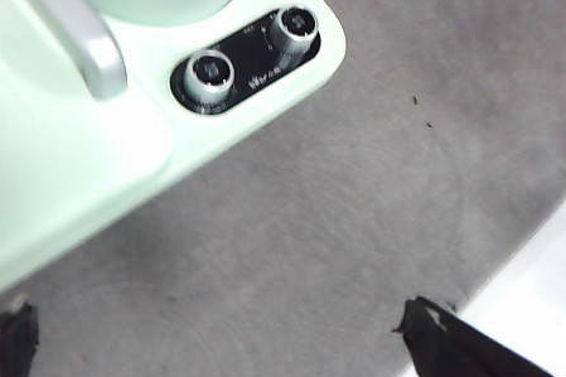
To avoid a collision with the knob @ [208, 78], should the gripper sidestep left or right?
right
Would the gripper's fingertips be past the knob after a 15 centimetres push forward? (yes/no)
No
